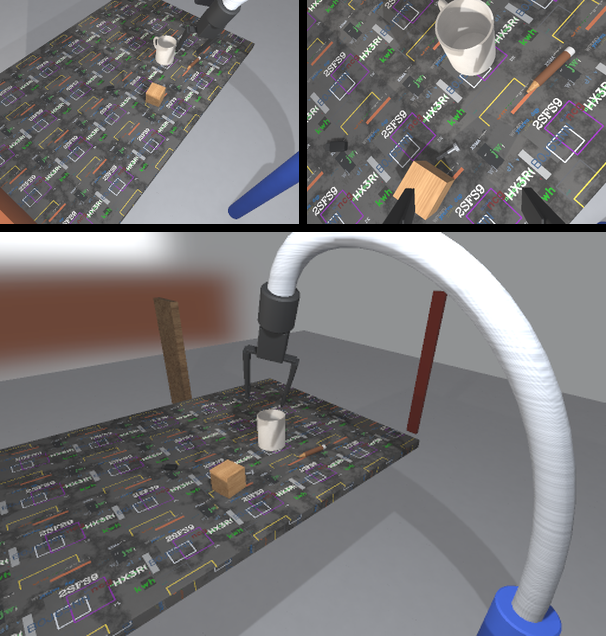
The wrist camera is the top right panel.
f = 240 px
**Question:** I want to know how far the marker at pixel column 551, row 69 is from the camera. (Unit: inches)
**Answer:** 14.5

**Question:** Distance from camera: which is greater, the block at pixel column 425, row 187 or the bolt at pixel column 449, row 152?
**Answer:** bolt

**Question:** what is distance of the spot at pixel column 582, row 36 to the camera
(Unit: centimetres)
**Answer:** 38.3

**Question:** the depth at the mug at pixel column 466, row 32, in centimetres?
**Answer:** 41.3

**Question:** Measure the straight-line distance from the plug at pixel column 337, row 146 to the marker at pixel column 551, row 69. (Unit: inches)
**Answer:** 14.8

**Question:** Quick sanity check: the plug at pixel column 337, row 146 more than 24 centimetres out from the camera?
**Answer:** yes

